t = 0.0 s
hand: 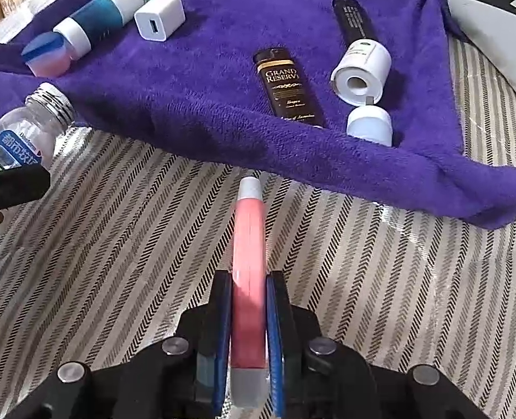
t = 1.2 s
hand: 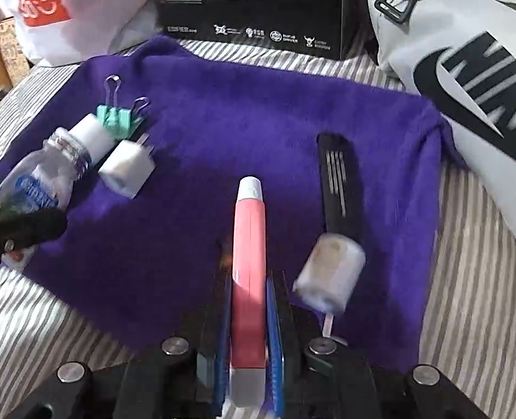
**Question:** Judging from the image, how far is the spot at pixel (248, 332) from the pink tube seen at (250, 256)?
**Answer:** 2.7 centimetres

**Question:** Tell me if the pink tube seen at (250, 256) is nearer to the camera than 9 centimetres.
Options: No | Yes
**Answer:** No

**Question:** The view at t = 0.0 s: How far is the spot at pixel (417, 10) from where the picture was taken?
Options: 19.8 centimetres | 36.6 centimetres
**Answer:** 19.8 centimetres

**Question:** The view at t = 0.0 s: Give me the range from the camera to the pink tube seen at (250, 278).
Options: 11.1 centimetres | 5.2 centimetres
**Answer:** 11.1 centimetres

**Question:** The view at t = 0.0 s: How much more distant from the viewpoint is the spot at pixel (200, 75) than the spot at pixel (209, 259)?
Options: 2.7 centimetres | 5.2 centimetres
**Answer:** 5.2 centimetres

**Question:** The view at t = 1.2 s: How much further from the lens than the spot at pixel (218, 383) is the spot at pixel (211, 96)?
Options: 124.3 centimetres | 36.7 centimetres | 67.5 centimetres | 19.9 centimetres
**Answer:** 19.9 centimetres

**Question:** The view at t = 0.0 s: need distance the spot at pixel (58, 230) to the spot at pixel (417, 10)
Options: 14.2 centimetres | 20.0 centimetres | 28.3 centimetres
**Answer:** 28.3 centimetres

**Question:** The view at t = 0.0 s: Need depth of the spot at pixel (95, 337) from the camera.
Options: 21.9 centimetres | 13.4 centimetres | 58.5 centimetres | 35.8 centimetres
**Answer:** 13.4 centimetres

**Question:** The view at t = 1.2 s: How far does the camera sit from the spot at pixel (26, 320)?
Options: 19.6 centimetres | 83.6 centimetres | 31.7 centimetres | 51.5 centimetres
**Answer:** 19.6 centimetres

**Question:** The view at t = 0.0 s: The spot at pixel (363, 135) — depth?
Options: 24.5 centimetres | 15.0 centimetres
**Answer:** 15.0 centimetres

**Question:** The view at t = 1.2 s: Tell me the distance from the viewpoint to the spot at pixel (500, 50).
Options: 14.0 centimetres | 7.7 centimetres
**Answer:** 14.0 centimetres

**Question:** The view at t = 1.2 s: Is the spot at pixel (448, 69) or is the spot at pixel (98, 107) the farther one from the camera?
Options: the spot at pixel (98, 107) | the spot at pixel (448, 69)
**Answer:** the spot at pixel (98, 107)

